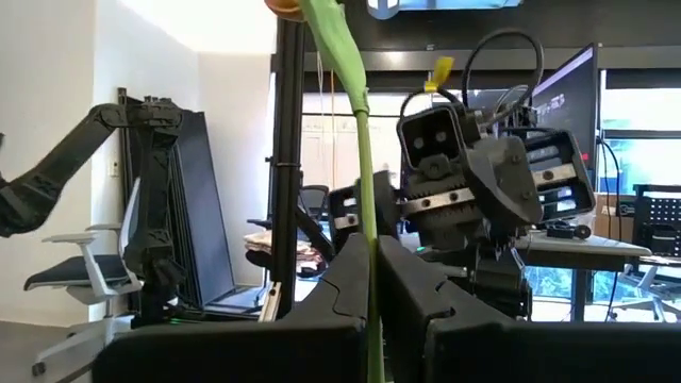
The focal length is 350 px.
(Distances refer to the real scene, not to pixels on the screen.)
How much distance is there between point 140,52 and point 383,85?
1995mm

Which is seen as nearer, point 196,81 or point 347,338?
point 347,338

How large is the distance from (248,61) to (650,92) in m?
3.635

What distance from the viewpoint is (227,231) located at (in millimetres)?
3210

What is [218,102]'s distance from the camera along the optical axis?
313.5 cm

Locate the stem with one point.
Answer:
(364, 214)

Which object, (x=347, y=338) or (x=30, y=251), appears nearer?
(x=347, y=338)

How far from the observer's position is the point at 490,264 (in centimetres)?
52.2

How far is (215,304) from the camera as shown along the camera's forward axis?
2.923m

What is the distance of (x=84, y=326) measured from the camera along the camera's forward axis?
2.488 meters

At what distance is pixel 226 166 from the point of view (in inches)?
124.72

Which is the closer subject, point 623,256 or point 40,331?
point 623,256

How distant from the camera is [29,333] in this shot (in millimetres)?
2528

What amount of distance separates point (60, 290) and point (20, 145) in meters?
1.116

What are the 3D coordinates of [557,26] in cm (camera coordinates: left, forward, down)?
(-189.6, 308.4, -149.9)

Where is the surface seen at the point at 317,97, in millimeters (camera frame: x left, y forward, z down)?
(254, 2980, -817)

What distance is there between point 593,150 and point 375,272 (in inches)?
37.76

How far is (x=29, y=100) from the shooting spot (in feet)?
7.932
